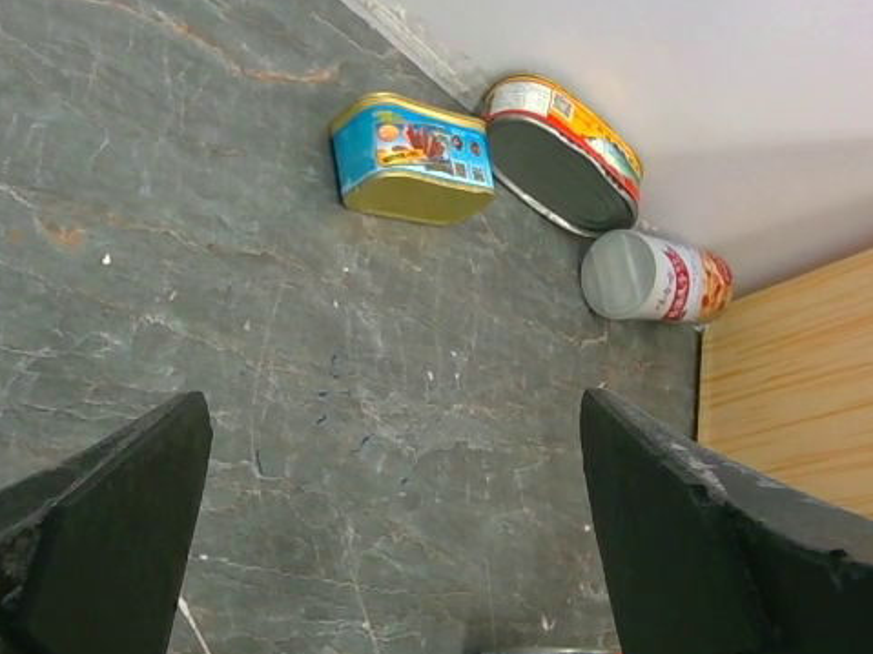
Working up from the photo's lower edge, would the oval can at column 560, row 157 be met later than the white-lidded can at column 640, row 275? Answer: yes
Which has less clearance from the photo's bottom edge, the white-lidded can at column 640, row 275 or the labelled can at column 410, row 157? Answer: the white-lidded can
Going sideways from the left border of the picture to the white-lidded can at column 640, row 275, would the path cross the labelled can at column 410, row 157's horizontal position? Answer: yes
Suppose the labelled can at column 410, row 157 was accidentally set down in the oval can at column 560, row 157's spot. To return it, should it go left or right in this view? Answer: left
